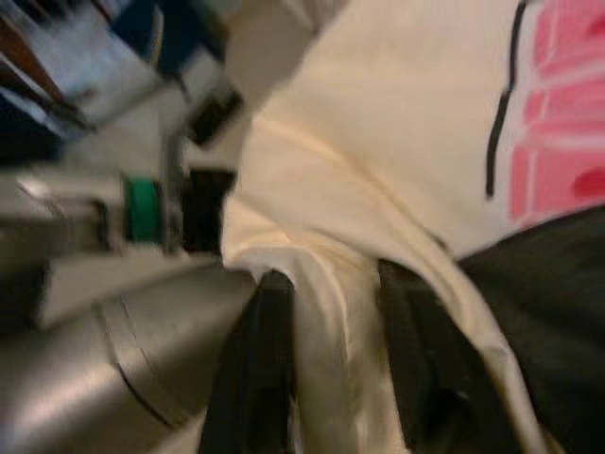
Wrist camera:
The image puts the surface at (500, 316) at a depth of 8 centimeters.
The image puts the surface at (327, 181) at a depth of 12 centimeters.
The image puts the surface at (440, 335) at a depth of 7 centimeters.
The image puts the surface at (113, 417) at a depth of 20 centimeters.
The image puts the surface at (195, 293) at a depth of 24 centimeters.
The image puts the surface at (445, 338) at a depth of 7 centimeters.
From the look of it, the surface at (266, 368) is 7 centimeters from the camera.
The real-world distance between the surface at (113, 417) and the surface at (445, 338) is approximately 20 centimeters.
